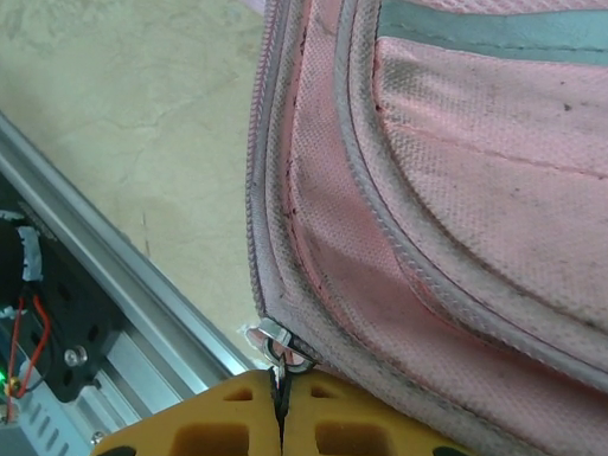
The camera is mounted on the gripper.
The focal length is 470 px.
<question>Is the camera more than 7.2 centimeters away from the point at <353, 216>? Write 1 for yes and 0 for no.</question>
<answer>1</answer>
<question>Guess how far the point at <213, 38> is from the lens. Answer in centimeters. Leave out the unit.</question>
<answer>25.1</answer>
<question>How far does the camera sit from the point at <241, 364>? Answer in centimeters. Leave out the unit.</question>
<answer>23.2</answer>
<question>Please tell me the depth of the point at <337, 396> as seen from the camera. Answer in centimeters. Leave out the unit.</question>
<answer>7.9</answer>
